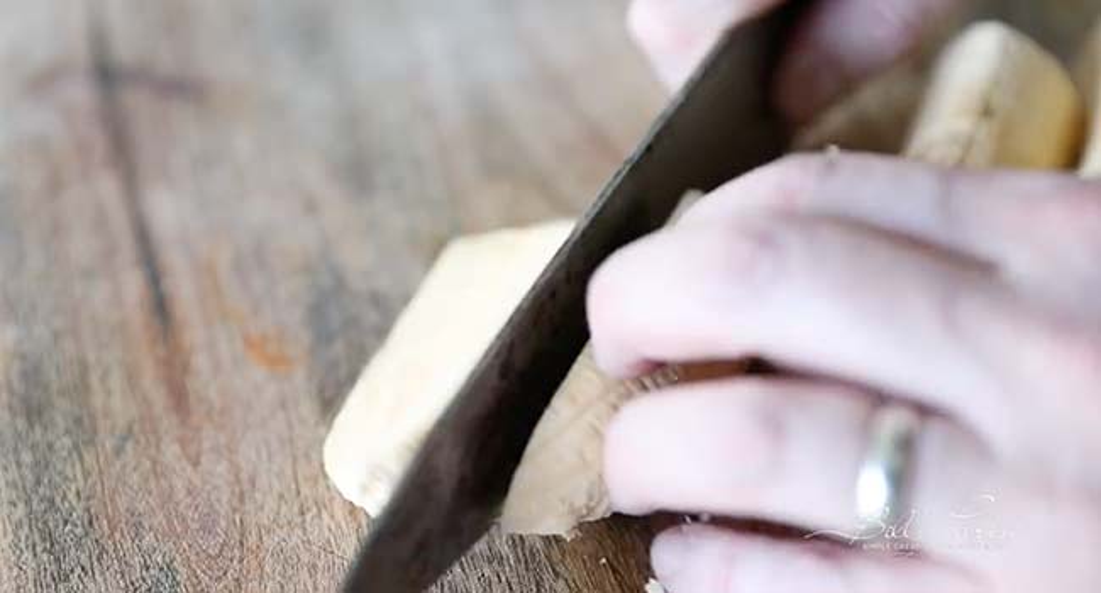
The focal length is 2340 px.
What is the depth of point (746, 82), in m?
0.46
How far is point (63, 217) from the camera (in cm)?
48.6
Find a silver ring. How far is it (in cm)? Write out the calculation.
Pixel: (888, 465)
Edge pixels: (876, 524), (900, 404)
Size in the image = sqrt((900 - 876)**2 + (524 - 404)**2) = 122 px
Physical size ~ 1.8 cm
Depth = focal length * physical size / size in the image = 2340 * 1.8 / 122 = 34.5 cm
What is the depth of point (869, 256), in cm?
35.3
